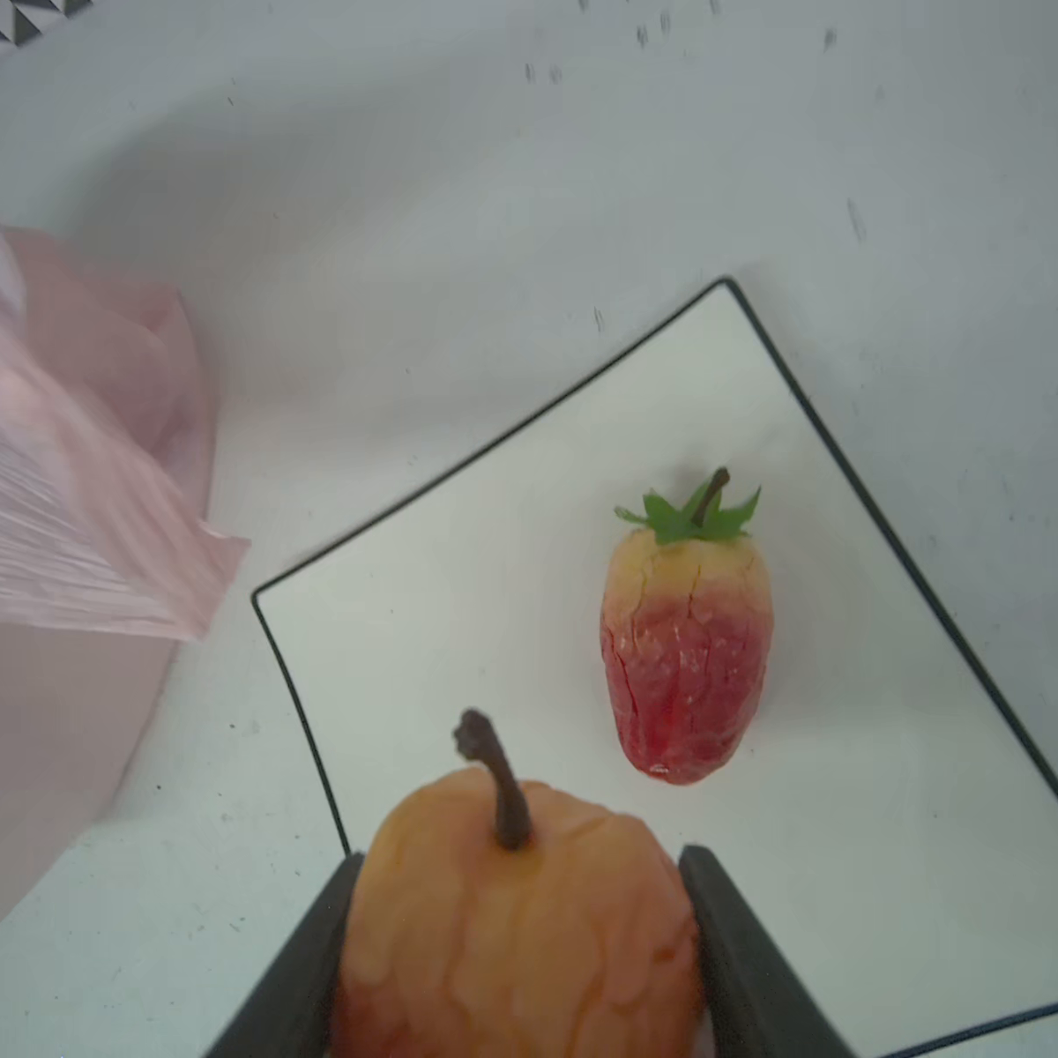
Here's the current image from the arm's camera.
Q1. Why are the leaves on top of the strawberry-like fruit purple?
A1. They aren't purple; they're green.

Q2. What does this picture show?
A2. A gripper holds an orange-yellow fake fruit with a brown stem above a white surface, where a red and yellow strawberry-like fruit lies inside a black outline near a pink plastic bag.

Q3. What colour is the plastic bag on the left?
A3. Light pink

Q4. camera to the object @ (511, 954) distance pls
Report lengths in metres. Round it. Number only.
A4. 0.07

